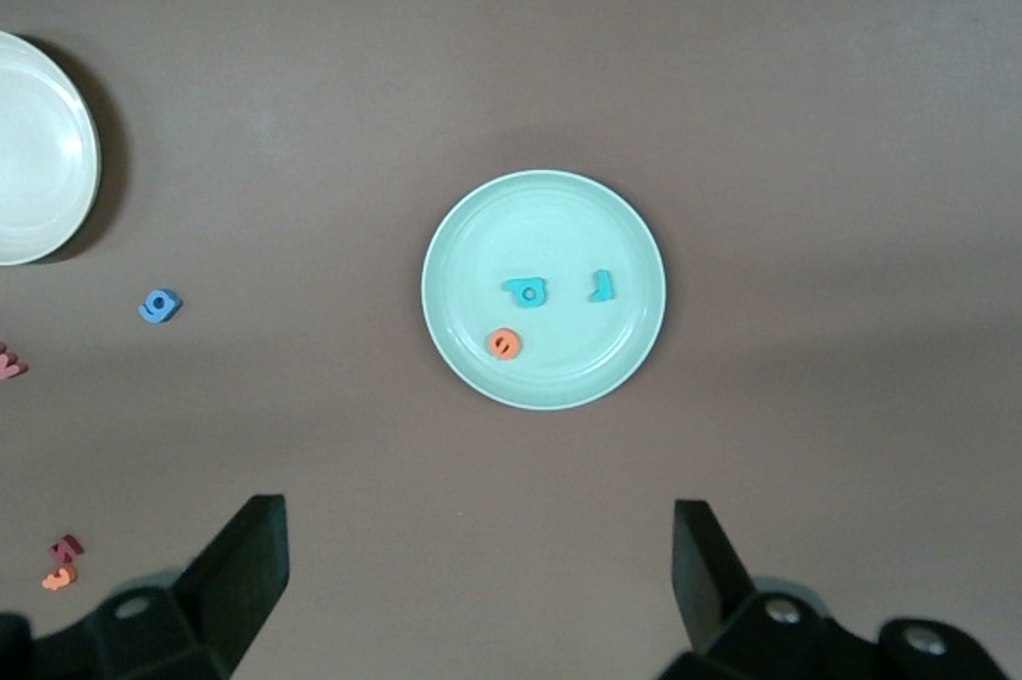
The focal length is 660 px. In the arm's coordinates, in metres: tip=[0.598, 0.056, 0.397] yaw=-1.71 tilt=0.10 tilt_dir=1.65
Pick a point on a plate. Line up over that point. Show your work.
Plate: pixel (543, 288)
Spot straight below the gripper: (556, 281)
Gap right in the image ≈ -0.011 m
Gap up in the image ≈ -0.006 m
Image right, in the arm's axes = (cos(yaw), sin(yaw)) = (cos(-1.71), sin(-1.71)) = (-0.139, -0.990)
Image up, in the arm's axes = (-sin(yaw), cos(yaw)) = (0.990, -0.139)
Move = gap right × image right + gap up × image up = -0.011 × (-0.139, -0.990) + (-0.006) × (0.990, -0.139) = (-0.004, 0.012) m
Goal = tip + move = (0.598, 0.056) + (-0.004, 0.012) = (0.594, 0.068) m
Length of the move = √((-0.004)² + 0.012²) = 0.013 m
Lined up before moving (within 0.02 m)? 0.013 < 0.02, so yes
